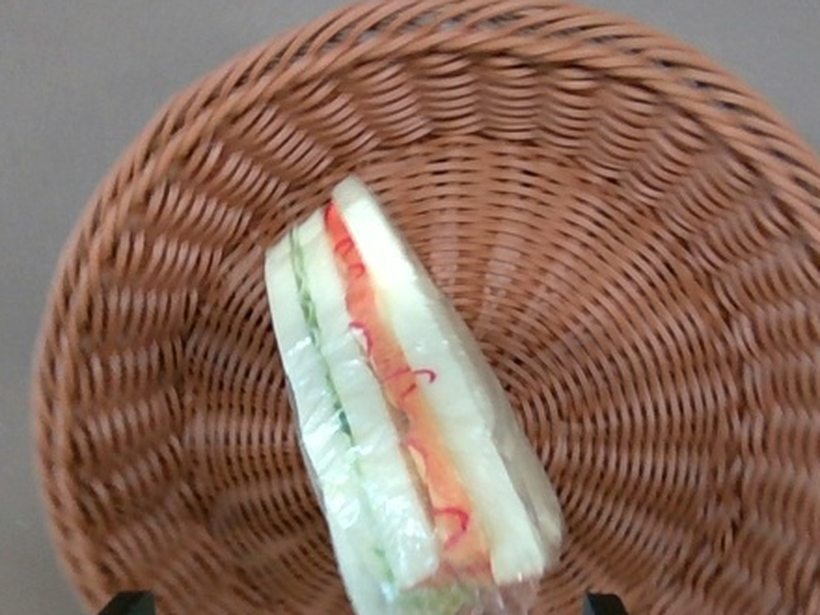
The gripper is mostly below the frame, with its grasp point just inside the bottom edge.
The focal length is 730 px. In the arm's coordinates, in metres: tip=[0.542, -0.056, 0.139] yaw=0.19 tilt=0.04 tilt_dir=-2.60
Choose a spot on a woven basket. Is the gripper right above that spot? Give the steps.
Woven basket: at (656, 265)
Where the gripper would land: (379, 579)
Offset right in the picture ≈ 0.095 m
Offset up in the picture ≈ 0.071 m
Picture right, in the arm's axes = (cos(yaw), sin(yaw)) = (cos(0.19), sin(0.19)) = (0.982, 0.189)
Picture up, in the arm's axes = (-sin(yaw), cos(yaw)) = (-0.189, 0.982)
Move = offset right × picture right + offset up × picture up = 0.095 × (0.982, 0.189) + 0.071 × (-0.189, 0.982) = (0.080, 0.088) m
Target = tip + move = (0.542, -0.056) + (0.080, 0.088) = (0.622, 0.032) m
Distance to move = √(0.080² + 0.088²) = 0.119 m
Lined up (within 0.02 m)? 0.119 ≥ 0.02, so no
